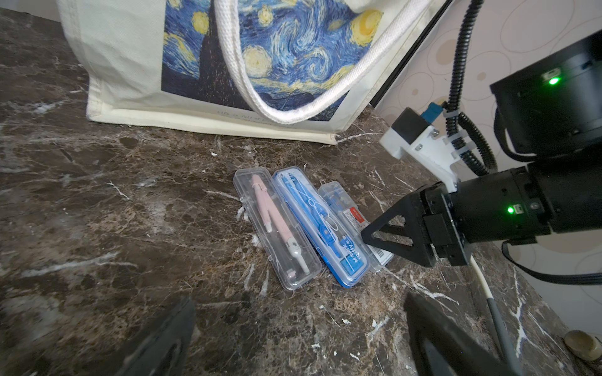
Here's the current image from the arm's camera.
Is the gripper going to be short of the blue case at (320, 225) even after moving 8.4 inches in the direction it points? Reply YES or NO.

NO.

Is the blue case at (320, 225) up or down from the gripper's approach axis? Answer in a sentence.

For pointing at the blue case at (320, 225), the required vertical shift in the gripper's own frame is down.

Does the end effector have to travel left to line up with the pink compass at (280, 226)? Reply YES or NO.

YES.

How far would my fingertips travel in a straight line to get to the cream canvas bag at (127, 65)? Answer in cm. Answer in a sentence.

The cream canvas bag at (127, 65) sits 23.6 centimeters from the gripper's fingertips.

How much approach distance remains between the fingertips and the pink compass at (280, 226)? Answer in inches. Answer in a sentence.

The pink compass at (280, 226) lies ahead of the gripper tips, along the gripper axis, by 4.9 inches.

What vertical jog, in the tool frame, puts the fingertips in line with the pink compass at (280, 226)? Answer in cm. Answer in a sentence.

The gripper's vertical error to the pink compass at (280, 226), expressed in its own frame, is 5.1 centimeters down.

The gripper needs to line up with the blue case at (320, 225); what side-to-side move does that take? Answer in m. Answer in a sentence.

Laterally, the blue case at (320, 225) lies away from the gripper tips by 0.026 meters right.

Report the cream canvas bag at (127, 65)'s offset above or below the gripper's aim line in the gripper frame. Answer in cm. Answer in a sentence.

The up/down move of the end effector in its own frame that lines it up with the cream canvas bag at (127, 65) is 9.5 centimeters up.

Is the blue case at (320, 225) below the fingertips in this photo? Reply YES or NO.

NO.

